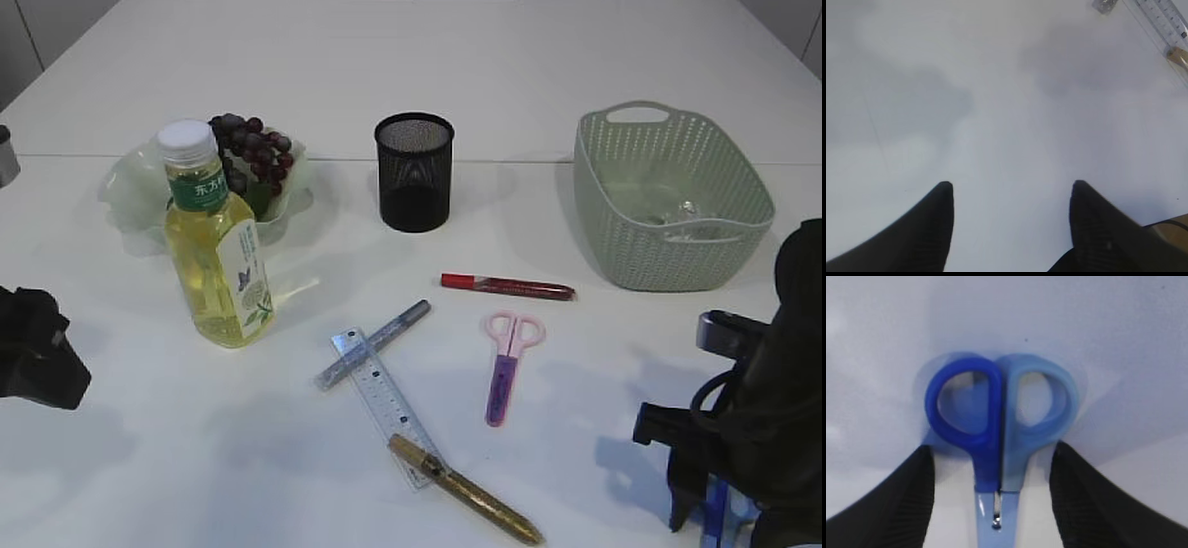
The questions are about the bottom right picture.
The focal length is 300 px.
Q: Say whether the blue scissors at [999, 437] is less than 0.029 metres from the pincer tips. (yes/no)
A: Yes
